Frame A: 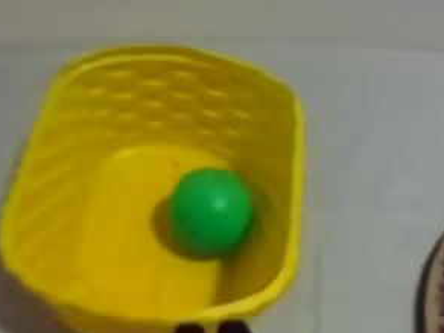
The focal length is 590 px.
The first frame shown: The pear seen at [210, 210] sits 17.7 inches from the camera.
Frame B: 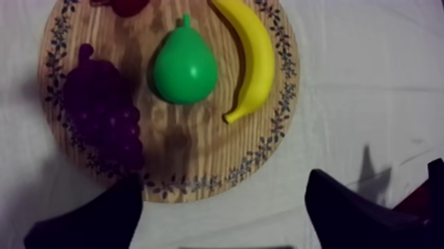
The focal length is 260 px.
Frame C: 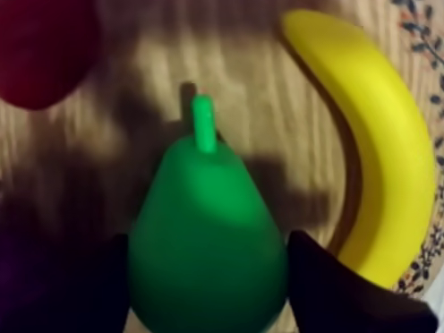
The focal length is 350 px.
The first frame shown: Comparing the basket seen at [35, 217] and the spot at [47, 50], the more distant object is the spot at [47, 50].
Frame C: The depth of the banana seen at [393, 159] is 5.1 inches.
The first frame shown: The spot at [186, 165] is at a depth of 21.1 inches.
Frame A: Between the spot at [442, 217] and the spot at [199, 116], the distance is 9.8 inches.
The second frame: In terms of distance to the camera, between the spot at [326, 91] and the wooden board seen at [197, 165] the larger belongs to the spot at [326, 91].
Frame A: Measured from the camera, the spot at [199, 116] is 20.3 inches away.
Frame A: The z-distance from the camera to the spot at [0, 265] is 18.4 inches.
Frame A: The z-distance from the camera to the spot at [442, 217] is 21.1 inches.
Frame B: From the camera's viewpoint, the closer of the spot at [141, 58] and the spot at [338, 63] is the spot at [141, 58].
